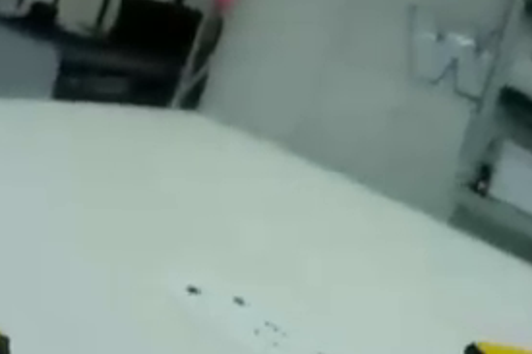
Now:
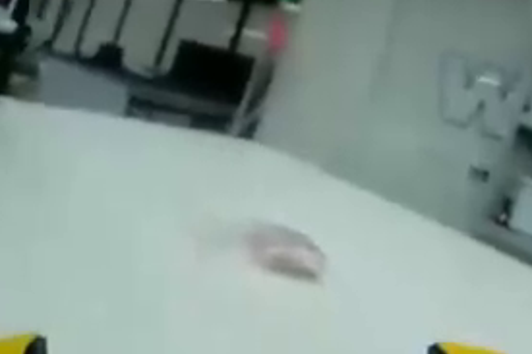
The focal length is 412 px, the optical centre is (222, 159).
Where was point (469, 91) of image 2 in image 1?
[440, 49]
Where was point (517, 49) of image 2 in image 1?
[496, 4]
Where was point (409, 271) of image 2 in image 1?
out of view
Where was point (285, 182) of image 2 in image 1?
[234, 189]
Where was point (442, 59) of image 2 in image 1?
[411, 13]
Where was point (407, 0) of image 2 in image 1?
out of view
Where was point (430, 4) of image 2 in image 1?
out of view
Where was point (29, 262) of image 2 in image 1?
out of view
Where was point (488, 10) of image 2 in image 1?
out of view
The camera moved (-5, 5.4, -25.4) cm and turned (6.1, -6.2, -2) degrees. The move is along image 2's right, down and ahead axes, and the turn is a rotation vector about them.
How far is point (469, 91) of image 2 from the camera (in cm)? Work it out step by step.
Match in image 1: (440, 49)
Lens distortion: too large to triangulate
Estimated depth ≈ 227.9 cm
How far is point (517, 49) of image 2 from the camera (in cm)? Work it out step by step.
Match in image 1: (496, 4)
Lens distortion: too large to triangulate
Estimated depth ≈ 209.7 cm
